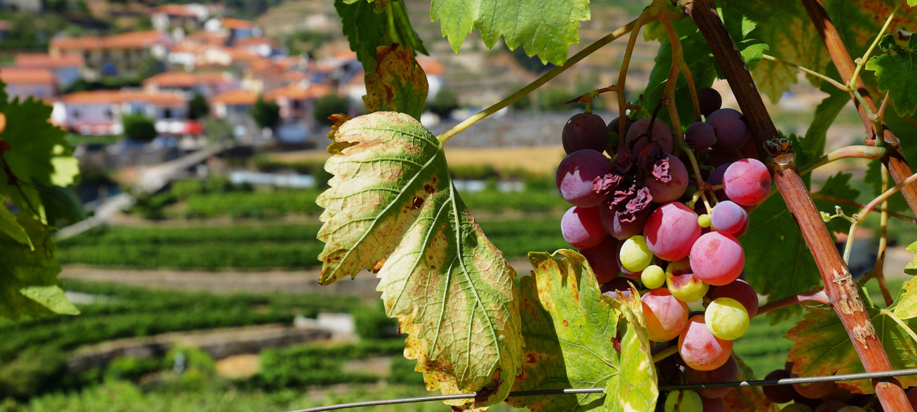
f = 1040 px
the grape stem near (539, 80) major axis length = 78 mm
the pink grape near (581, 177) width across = 18 mm
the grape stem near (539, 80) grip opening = 2 mm
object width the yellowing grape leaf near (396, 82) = 23 mm
